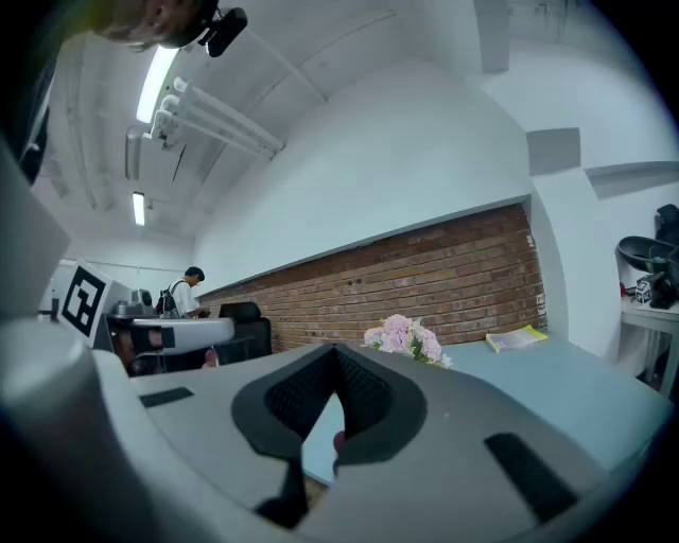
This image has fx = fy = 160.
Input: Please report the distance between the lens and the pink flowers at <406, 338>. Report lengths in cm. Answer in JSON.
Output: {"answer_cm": 29.3}
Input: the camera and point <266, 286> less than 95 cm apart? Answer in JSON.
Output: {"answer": false}
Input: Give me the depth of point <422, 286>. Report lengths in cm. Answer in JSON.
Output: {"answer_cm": 83.6}
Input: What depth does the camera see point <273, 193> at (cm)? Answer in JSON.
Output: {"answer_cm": 151.3}
